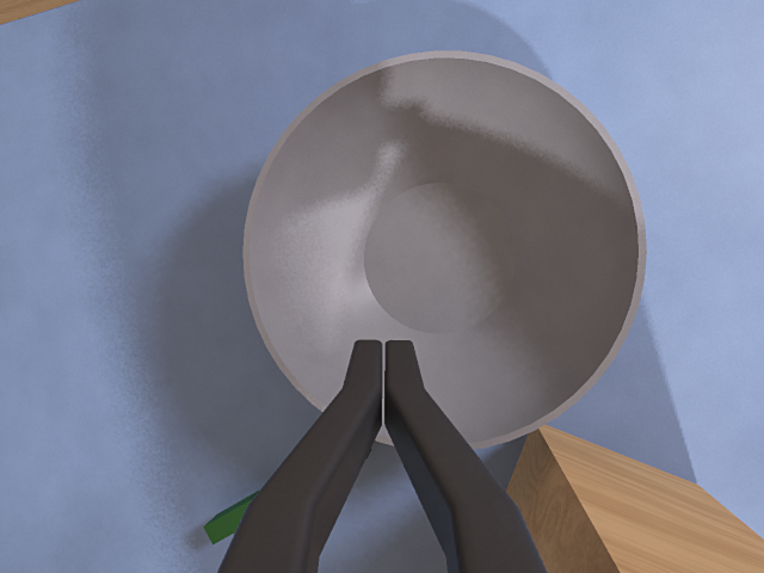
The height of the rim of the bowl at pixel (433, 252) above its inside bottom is 0.048 meters.
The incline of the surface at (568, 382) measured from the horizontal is 75 deg.
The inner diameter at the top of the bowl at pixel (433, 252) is 0.141 meters.
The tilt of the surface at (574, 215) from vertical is 42 deg.
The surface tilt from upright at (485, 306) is 90 deg.
